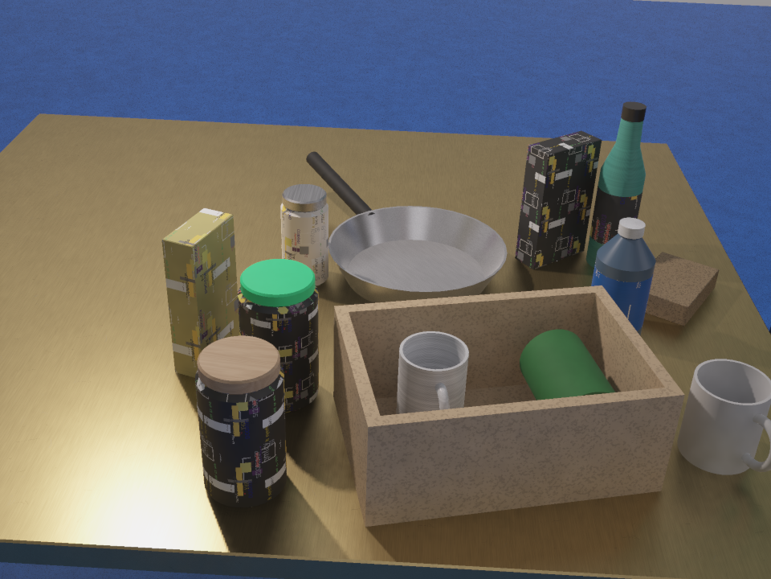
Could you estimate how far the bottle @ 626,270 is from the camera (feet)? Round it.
About 4 feet.
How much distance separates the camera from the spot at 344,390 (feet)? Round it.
About 3 feet.
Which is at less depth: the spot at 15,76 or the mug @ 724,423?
The mug @ 724,423.
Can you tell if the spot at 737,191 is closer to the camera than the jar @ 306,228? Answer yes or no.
No.
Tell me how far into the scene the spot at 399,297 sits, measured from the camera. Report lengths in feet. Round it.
About 4 feet.
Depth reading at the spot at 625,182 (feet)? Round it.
About 4 feet.
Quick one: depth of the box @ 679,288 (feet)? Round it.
About 4 feet.
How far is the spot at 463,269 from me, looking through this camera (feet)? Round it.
About 4 feet.
